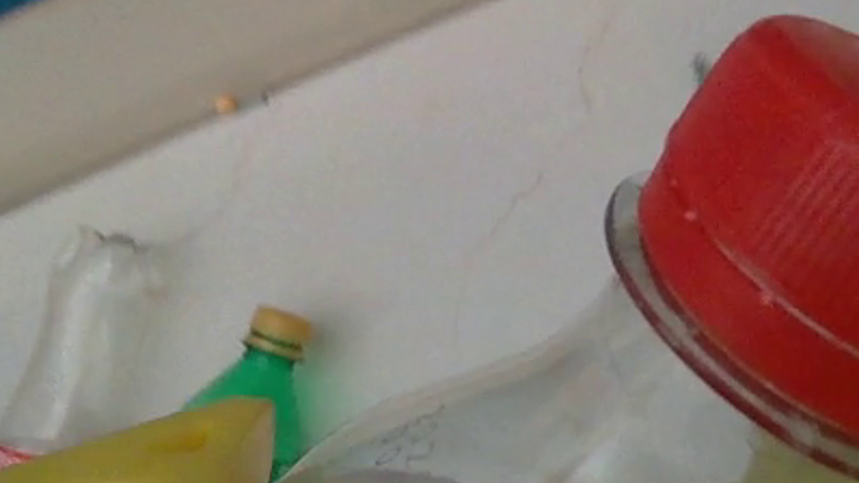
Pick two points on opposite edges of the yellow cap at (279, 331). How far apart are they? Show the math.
Actual size ≈ 3.0 cm
Edge pixels: (250, 322), (307, 341)
Size in pixels = √((307 − 250)² + (341 − 322)²) = 60 px
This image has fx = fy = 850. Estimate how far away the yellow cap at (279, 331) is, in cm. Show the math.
Depth = focal length × actual size / size in pixels = 850 × 3.0 / 60 = 42.5 cm
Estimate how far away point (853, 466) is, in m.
0.066
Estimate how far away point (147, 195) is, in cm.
53.0
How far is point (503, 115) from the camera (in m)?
0.459
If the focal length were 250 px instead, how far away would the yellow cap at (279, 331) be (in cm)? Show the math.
Depth = focal length × actual size / size in pixels = 250 × 3.0 / 60 = 12.5 cm
